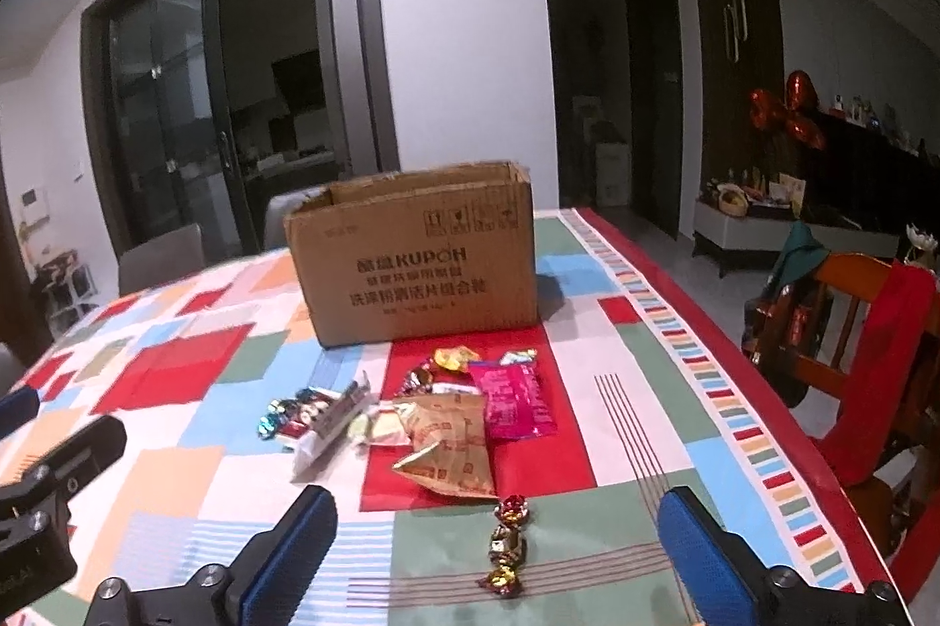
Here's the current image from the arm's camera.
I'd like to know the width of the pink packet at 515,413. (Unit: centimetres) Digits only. 4.4
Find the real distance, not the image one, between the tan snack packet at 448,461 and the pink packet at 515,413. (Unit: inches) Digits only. 2.8
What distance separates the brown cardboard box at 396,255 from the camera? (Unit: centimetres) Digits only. 35.8
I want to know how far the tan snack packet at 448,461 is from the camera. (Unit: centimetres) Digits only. 24.4
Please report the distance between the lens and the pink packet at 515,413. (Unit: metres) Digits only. 0.294
